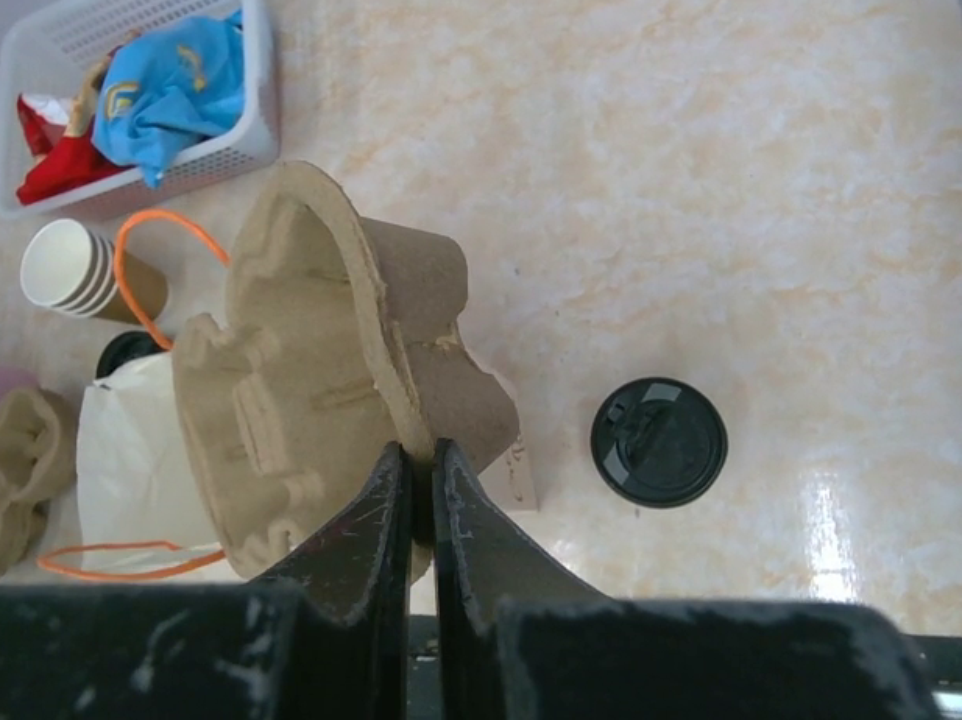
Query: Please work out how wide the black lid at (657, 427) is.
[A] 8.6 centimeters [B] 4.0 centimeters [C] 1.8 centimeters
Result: A
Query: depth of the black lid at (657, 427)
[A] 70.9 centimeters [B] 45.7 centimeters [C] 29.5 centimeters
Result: B
